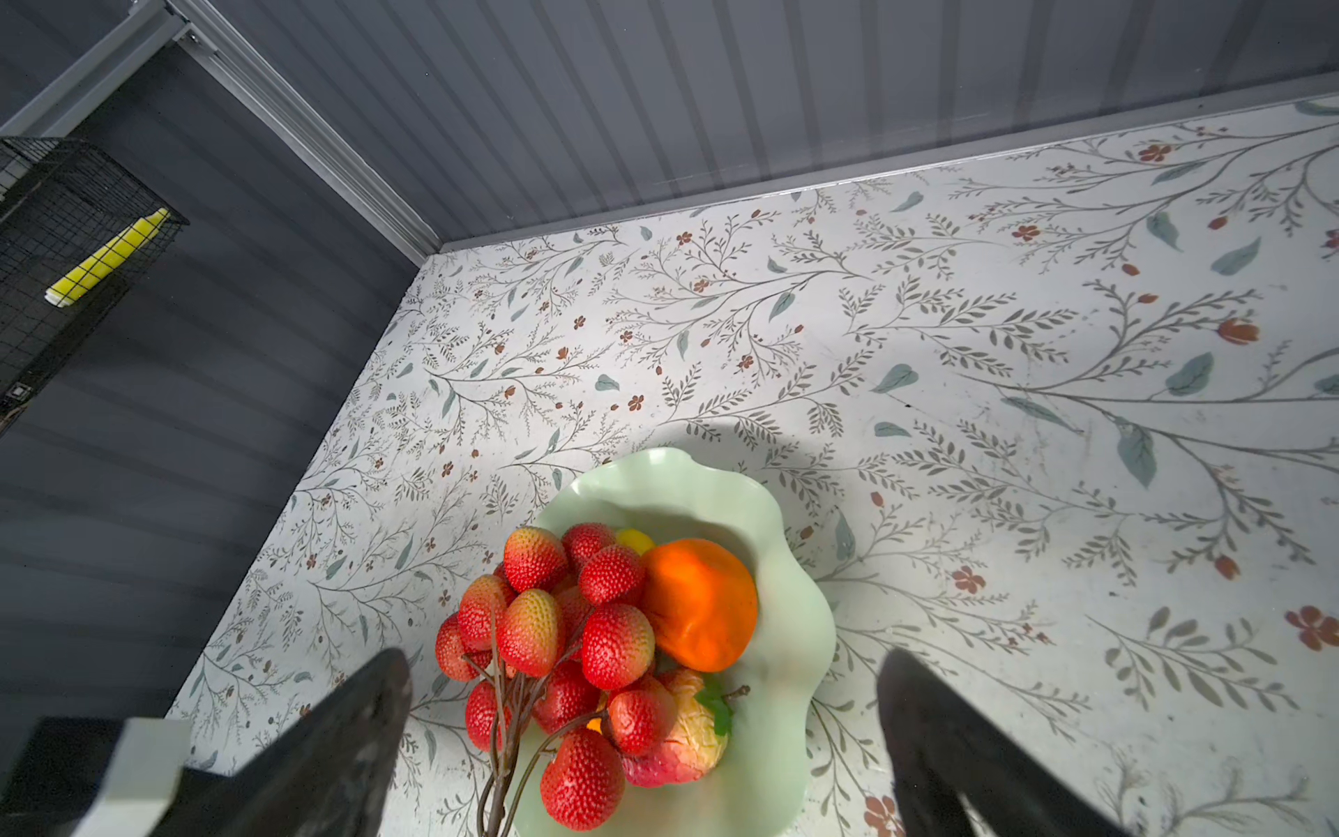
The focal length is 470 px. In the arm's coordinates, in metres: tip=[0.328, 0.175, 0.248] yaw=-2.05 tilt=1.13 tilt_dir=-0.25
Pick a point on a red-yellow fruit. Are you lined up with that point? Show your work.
Red-yellow fruit: at (532, 553)
Going straight down, the gripper lands at: (798, 720)
Error right in the picture ≈ -0.129 m
Error up in the picture ≈ 0.081 m
Picture right, in the arm's axes = (cos(yaw), sin(yaw)) = (cos(-2.05), sin(-2.05)) = (-0.461, -0.887)
Picture up, in the arm's axes = (-sin(yaw), cos(yaw)) = (0.887, -0.461)
Move = error right × picture right + error up × picture up = -0.129 × (-0.461, -0.887) + 0.081 × (0.887, -0.461) = (0.131, 0.077) m
New position = tip + move = (0.328, 0.175) + (0.131, 0.077) = (0.459, 0.252) m
Distance to move = √(0.131² + 0.077²) = 0.152 m
Lined up (within 0.02 m)? 0.152 ≥ 0.02, so no
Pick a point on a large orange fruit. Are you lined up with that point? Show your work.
Large orange fruit: at (699, 600)
Going straight down, the gripper lands at: (798, 720)
Error right in the picture ≈ -0.043 m
Error up in the picture ≈ 0.055 m
Picture right, in the arm's axes = (cos(yaw), sin(yaw)) = (cos(-2.05), sin(-2.05)) = (-0.461, -0.887)
Picture up, in the arm's axes = (-sin(yaw), cos(yaw)) = (0.887, -0.461)
Move = error right × picture right + error up × picture up = -0.043 × (-0.461, -0.887) + 0.055 × (0.887, -0.461) = (0.069, 0.013) m
New position = tip + move = (0.328, 0.175) + (0.069, 0.013) = (0.397, 0.188) m
Distance to move = √(0.069² + 0.013²) = 0.070 m
Lined up (within 0.02 m)? 0.070 ≥ 0.02, so no
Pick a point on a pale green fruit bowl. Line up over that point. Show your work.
Pale green fruit bowl: at (653, 492)
Going straight down, the gripper lands at: (798, 720)
Error right in the picture ≈ -0.084 m
Error up in the picture ≈ 0.138 m
Picture right, in the arm's axes = (cos(yaw), sin(yaw)) = (cos(-2.05), sin(-2.05)) = (-0.461, -0.887)
Picture up, in the arm's axes = (-sin(yaw), cos(yaw)) = (0.887, -0.461)
Move = error right × picture right + error up × picture up = -0.084 × (-0.461, -0.887) + 0.138 × (0.887, -0.461) = (0.161, 0.011) m
New position = tip + move = (0.328, 0.175) + (0.161, 0.011) = (0.489, 0.186) m
Distance to move = √(0.161² + 0.011²) = 0.161 m
Already lined up (within 0.02 m)? 0.161 ≥ 0.02, so no
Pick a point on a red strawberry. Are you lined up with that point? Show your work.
Red strawberry: at (583, 777)
Going straight down, the gripper lands at: (798, 720)
Error right in the picture ≈ -0.096 m
Error up in the picture ≈ -0.019 m
Picture right, in the arm's axes = (cos(yaw), sin(yaw)) = (cos(-2.05), sin(-2.05)) = (-0.461, -0.887)
Picture up, in the arm's axes = (-sin(yaw), cos(yaw)) = (0.887, -0.461)
Move = error right × picture right + error up × picture up = -0.096 × (-0.461, -0.887) + (-0.019) × (0.887, -0.461) = (0.027, 0.094) m
New position = tip + move = (0.328, 0.175) + (0.027, 0.094) = (0.355, 0.269) m
Distance to move = √(0.027² + 0.094²) = 0.098 m
Lined up (within 0.02 m)? 0.098 ≥ 0.02, so no
